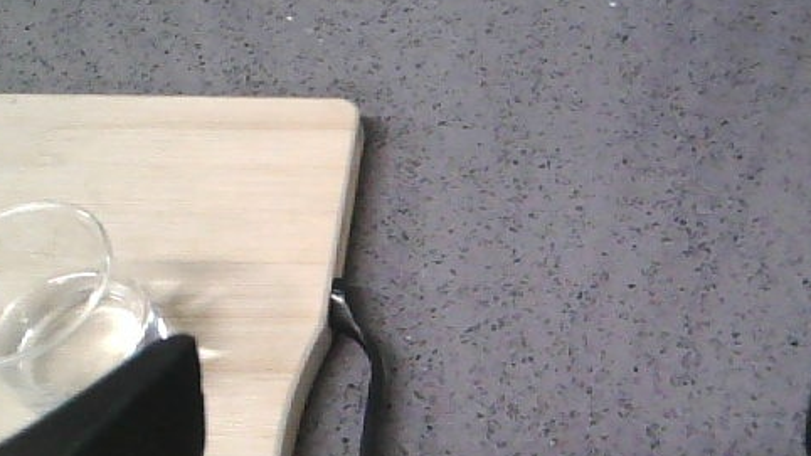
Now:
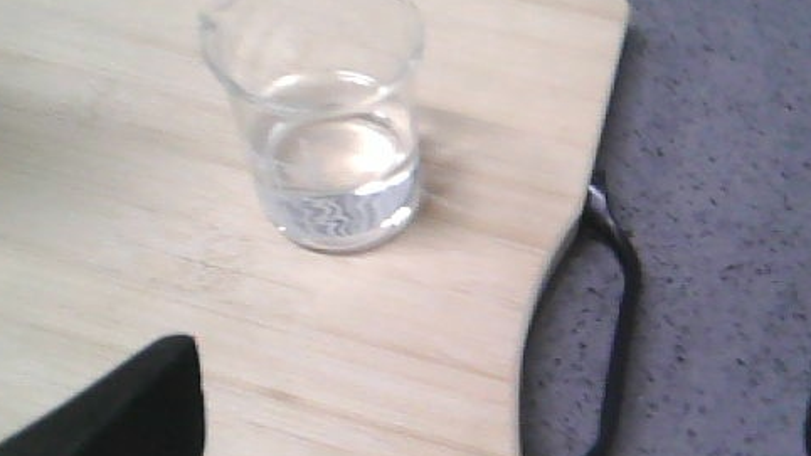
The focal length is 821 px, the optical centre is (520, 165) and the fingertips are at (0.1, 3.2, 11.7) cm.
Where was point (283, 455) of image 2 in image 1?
out of view
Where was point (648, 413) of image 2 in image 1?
out of view
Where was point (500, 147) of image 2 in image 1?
[246, 283]
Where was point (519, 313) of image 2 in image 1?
[272, 440]
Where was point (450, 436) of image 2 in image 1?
out of view
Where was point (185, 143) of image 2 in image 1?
out of view
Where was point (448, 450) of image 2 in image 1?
out of view
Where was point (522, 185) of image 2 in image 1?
[268, 316]
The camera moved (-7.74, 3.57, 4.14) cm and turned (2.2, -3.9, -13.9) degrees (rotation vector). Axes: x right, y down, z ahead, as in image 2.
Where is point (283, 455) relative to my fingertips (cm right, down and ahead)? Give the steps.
In image 1: out of view, so can't triangulate
Estimated depth ~ 18.5 cm
Right of the camera = (x - centre x) * depth / focal length = (283 - 520) * 18.5 / 821 = -5.3 cm
Down from the camera = (y - centre y) * depth / focal length = (455 - 165) * 18.5 / 821 = 6.5 cm
From the fingertips = (right, down, depth) - fingertips = (-5.3, 6.5, 18.5) - (0.1, 3.2, 11.7) = (-5.4, 3.3, 6.8) cm
Between the fingers? no
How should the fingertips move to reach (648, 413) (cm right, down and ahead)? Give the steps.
In image 1: out of view, so can't triangulate
Estimated depth ~ 21.9 cm
Right of the camera = (x - centre x) * depth / focal length = (648 - 520) * 21.9 / 821 = 3.4 cm
Down from the camera = (y - centre y) * depth / focal length = (413 - 165) * 21.9 / 821 = 6.6 cm
From the fingertips = (right, down, depth) - fingertips = (3.4, 6.6, 21.9) - (0.1, 3.2, 11.7) = (3.3, 3.4, 10.2) cm
Between the fingers? no
